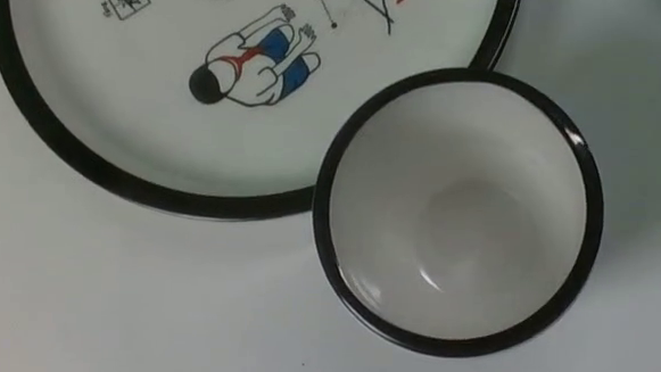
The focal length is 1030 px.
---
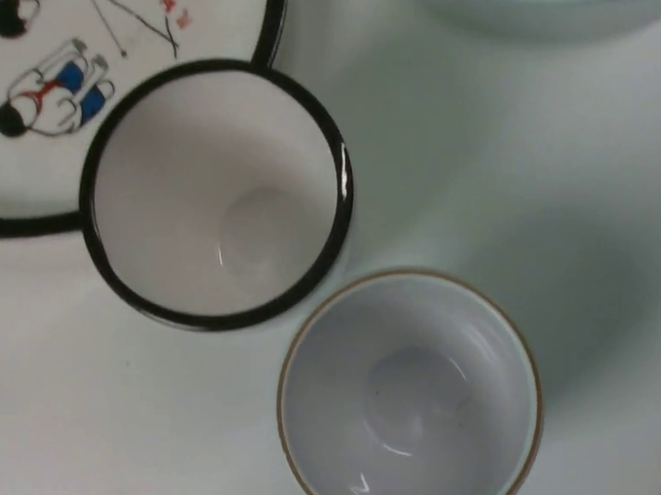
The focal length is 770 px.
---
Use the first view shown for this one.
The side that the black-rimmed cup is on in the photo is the right.
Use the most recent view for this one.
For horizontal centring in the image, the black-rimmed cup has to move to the right.
